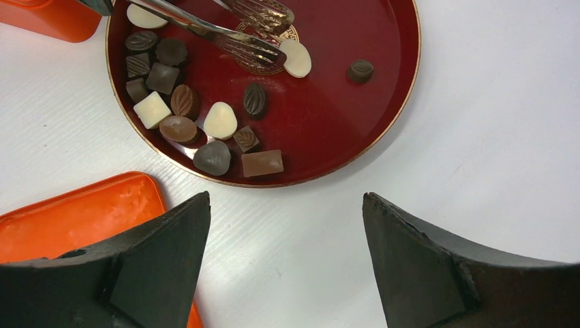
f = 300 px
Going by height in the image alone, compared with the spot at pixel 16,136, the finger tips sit lower.
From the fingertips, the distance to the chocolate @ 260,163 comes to 12 cm.
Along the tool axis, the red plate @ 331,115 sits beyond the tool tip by 14 cm.
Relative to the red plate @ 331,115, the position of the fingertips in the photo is lower.
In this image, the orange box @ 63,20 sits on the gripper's left.
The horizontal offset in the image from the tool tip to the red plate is 4 cm right.
